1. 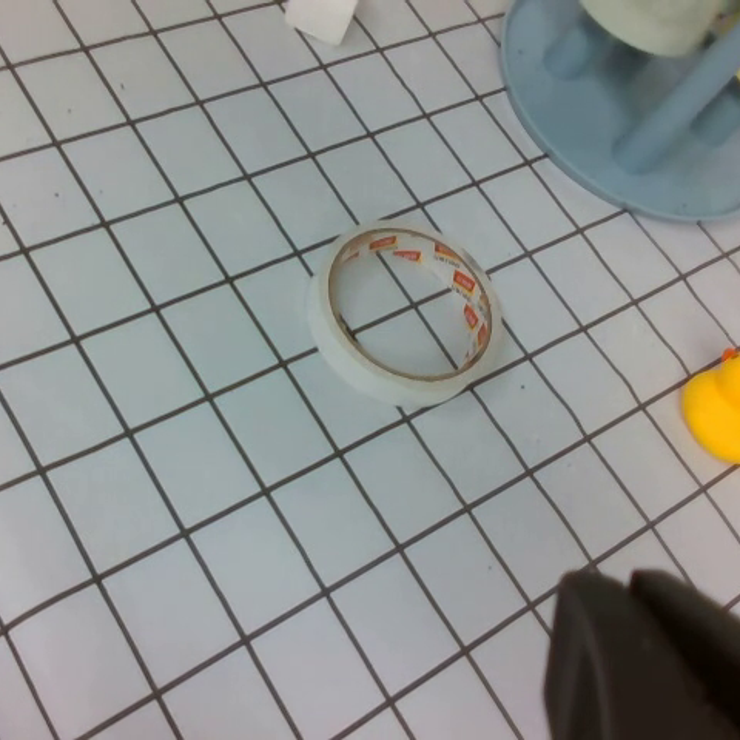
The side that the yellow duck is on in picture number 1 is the right.
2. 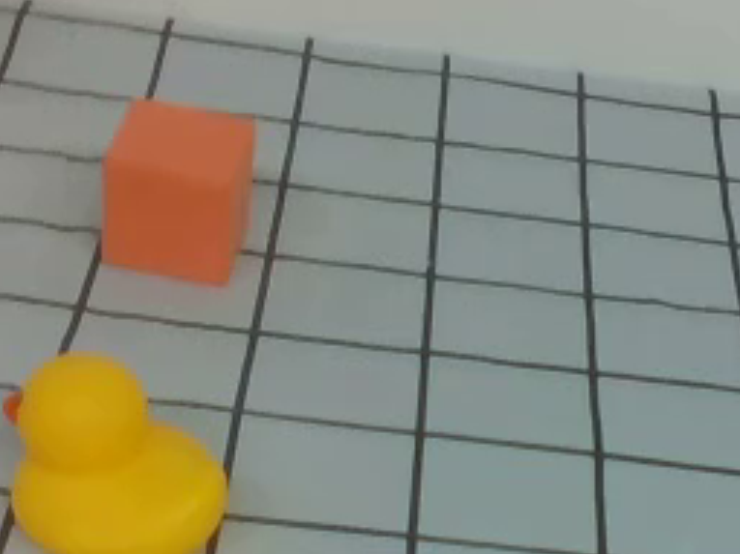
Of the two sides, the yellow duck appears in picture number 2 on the left.
